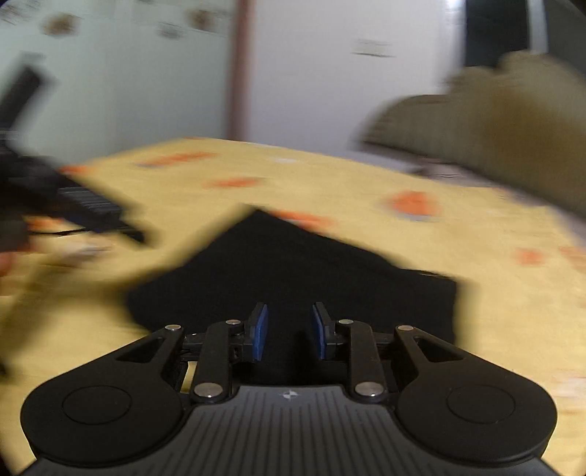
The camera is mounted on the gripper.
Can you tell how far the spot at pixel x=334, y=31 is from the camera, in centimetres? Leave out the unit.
116.0

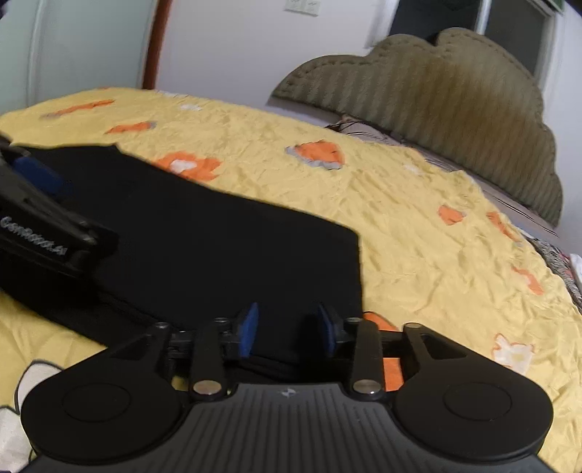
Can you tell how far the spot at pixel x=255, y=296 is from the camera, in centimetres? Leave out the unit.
15.2

